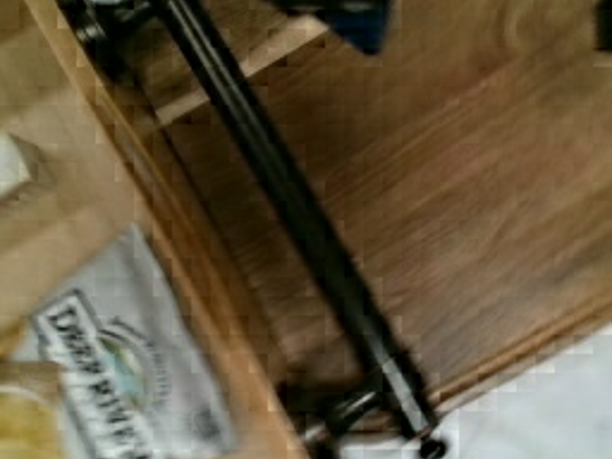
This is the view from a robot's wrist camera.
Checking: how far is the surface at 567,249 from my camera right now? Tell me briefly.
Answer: About 39.9 cm.
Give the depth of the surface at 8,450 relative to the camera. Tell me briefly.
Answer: 36.6 cm, roughly.
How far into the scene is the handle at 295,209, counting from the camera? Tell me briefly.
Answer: Estimated at 35.0 cm.
